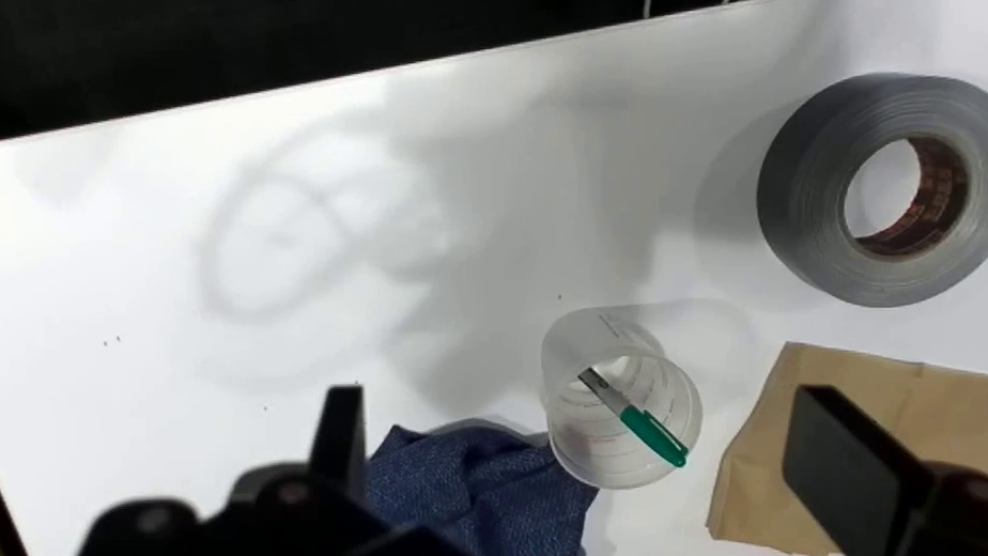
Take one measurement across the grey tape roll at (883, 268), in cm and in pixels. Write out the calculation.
Physical span ≈ 14.4 cm
Edges: (890, 74), (890, 305)
Apparent span = 305 - 74 = 231 px
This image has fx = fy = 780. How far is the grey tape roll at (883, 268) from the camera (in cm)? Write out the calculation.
Depth = focal length * physical span / apparent span = 780 * 14.4 / 231 = 48.6 cm
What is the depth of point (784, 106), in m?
0.512
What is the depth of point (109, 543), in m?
0.102
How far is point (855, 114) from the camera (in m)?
0.466
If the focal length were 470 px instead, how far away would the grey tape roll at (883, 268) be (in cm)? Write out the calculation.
Depth = focal length * physical span / apparent span = 470 * 14.4 / 231 = 29.3 cm
